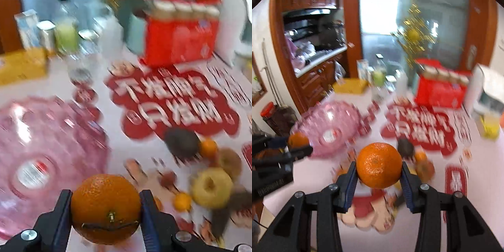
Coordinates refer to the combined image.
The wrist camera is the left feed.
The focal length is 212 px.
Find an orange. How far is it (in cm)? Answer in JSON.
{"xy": [106, 209], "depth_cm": 9.7}
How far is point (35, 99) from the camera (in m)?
0.399
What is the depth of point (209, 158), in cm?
38.0
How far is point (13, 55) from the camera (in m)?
0.549
